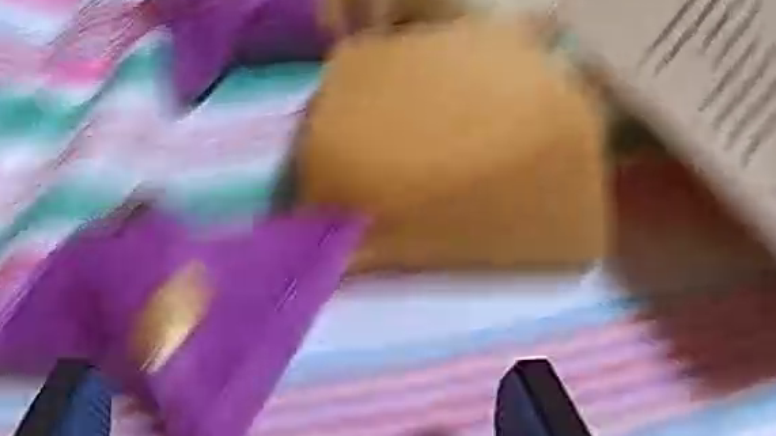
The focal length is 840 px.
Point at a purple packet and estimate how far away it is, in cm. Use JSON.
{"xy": [193, 321], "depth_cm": 13.6}
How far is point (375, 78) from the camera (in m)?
0.17
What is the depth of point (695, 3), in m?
0.15
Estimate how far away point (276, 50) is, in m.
0.22
